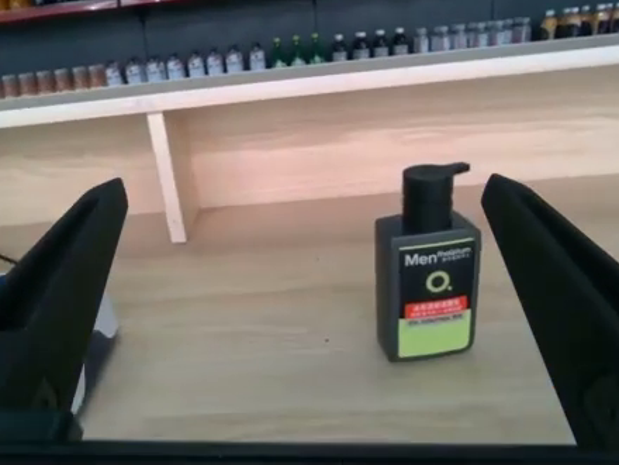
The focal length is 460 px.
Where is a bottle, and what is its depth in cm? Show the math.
Position in the image: (426, 238)
Opposite edges: (376, 263), (479, 260)
Size in the image = √((479 − 376)² + (263 − 260)²) = 103 px
Real size ≈ 7.2 cm
Distance from the camera = focal length × real size ÷ size in the image = 460 × 7.2 ÷ 103 = 32.2 cm
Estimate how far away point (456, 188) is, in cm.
63.1
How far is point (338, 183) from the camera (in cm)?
63.9
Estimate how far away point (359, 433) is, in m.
0.312
